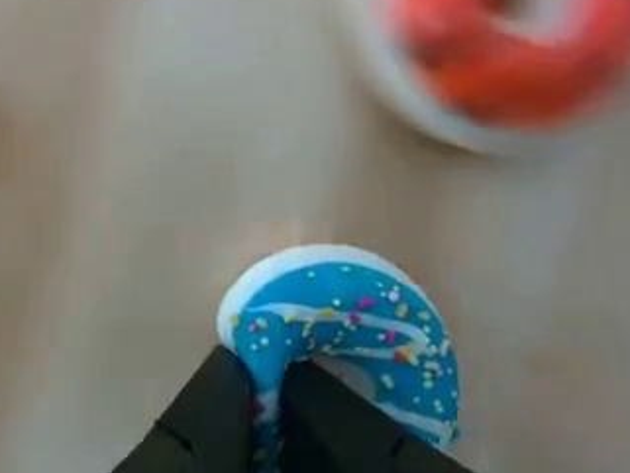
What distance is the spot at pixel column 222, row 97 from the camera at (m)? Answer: 0.119 m.
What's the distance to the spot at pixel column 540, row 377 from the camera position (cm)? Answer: 14.8 cm.
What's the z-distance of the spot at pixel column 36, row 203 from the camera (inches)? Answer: 4.4 in.
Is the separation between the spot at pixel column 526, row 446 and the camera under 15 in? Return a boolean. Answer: True
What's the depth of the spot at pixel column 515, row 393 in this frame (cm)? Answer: 14.7 cm.
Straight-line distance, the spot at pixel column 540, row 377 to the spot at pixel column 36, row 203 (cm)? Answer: 11.3 cm.
